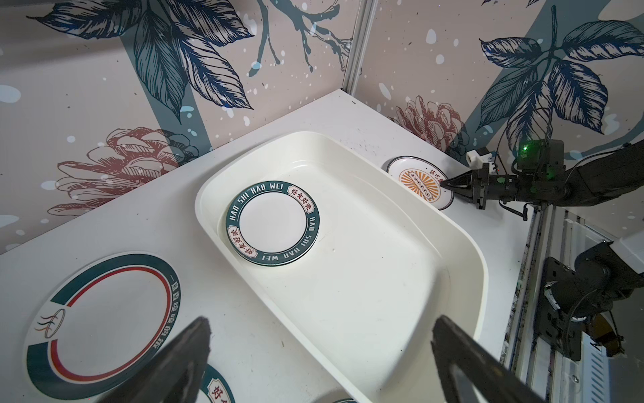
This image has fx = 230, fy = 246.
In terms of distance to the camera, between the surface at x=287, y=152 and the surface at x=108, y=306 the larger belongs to the surface at x=287, y=152.
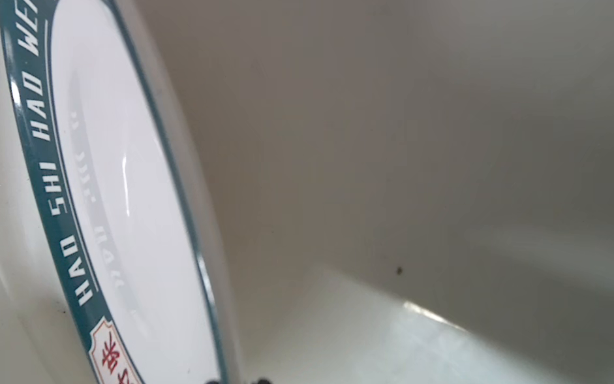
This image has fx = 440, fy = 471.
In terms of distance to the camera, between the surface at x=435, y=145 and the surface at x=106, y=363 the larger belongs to the surface at x=106, y=363.
